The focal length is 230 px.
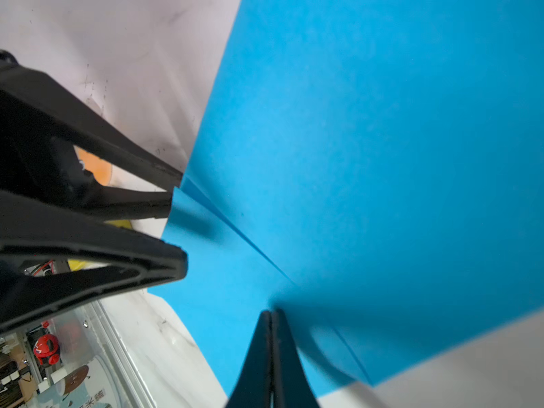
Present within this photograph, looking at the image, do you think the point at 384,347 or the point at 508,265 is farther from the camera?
the point at 384,347

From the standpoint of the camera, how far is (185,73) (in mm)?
94

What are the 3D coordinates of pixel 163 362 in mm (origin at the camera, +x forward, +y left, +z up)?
(187, 87, -118)

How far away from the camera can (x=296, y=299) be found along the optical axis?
3.46 inches

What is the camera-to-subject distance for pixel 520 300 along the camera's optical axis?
0.051m

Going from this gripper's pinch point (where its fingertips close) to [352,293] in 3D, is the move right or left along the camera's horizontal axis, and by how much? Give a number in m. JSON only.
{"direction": "right", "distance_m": 0.027}

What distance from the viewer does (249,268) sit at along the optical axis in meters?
0.098

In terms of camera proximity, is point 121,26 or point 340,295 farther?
point 121,26

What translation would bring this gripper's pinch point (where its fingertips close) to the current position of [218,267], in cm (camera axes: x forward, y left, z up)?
(1.2, 2.4, 1.8)

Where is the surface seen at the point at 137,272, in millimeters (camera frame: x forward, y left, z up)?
(82, 48, -23)

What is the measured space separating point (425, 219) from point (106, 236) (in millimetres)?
89

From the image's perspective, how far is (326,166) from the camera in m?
0.063

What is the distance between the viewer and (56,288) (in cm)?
8.4

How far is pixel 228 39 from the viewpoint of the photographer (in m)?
0.073

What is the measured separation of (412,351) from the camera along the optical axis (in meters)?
0.069

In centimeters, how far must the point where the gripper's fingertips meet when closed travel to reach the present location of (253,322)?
1.3

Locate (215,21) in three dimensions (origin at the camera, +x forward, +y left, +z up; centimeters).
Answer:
(7.7, 2.0, 5.9)

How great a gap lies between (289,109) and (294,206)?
2.8cm

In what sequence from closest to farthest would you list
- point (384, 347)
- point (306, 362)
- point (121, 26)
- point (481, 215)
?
point (481, 215), point (384, 347), point (306, 362), point (121, 26)

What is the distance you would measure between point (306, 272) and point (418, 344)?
0.120ft

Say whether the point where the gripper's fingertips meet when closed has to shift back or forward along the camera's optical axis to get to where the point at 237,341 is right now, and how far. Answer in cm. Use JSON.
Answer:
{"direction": "forward", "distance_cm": 2.1}

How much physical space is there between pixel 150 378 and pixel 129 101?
0.224 meters

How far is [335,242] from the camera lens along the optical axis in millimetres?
72

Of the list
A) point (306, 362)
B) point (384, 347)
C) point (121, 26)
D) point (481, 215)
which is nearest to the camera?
point (481, 215)

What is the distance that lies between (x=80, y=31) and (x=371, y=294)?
0.706ft

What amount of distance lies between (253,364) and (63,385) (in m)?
0.352

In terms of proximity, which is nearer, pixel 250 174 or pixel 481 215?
pixel 481 215
